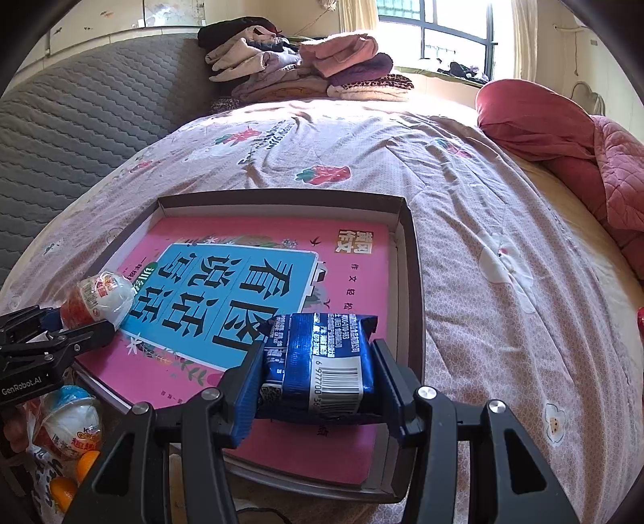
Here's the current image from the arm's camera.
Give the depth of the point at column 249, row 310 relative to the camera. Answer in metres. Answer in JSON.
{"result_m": 0.168}
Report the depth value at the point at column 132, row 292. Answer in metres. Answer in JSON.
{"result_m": 0.162}
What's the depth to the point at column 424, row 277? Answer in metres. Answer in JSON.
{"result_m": 0.183}
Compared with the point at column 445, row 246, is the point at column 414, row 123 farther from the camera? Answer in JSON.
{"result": true}
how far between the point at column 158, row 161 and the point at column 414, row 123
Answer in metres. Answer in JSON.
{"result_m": 0.611}
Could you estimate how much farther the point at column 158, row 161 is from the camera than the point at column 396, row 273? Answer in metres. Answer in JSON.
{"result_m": 0.265}
